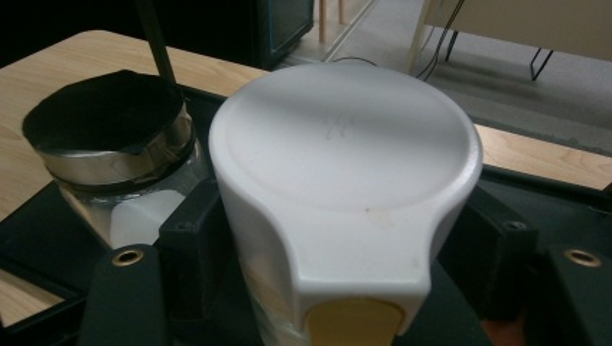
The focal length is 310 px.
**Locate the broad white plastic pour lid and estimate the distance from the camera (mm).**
344,166, 52 mm

